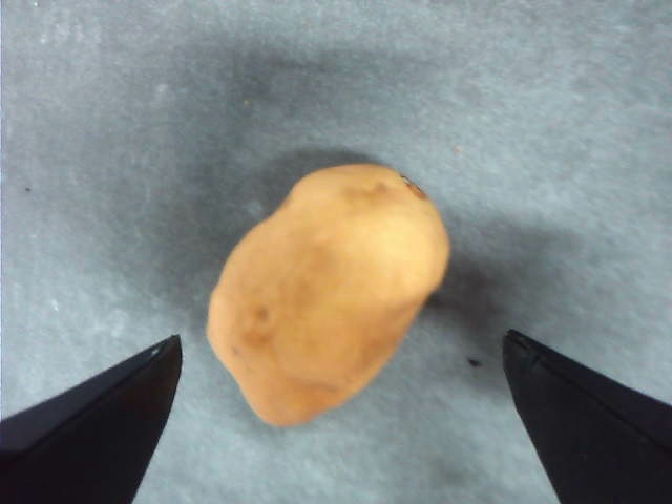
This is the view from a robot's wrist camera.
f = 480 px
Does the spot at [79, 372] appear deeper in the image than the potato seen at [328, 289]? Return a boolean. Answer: True
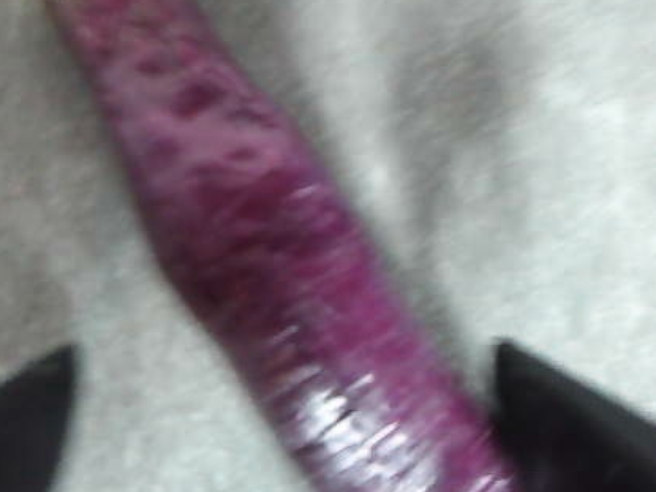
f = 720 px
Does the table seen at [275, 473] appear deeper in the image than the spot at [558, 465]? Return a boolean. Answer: True
